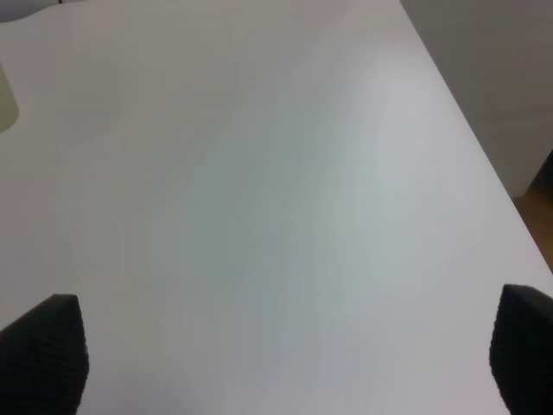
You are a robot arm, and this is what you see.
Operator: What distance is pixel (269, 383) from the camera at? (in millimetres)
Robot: 325mm.
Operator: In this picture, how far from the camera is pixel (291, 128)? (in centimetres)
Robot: 47.3cm.
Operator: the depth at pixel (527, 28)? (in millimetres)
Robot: 795mm.
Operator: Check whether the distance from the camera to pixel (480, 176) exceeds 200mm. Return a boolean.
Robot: True
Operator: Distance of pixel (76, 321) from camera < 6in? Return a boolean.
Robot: True
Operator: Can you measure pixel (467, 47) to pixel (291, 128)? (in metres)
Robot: 0.467m.
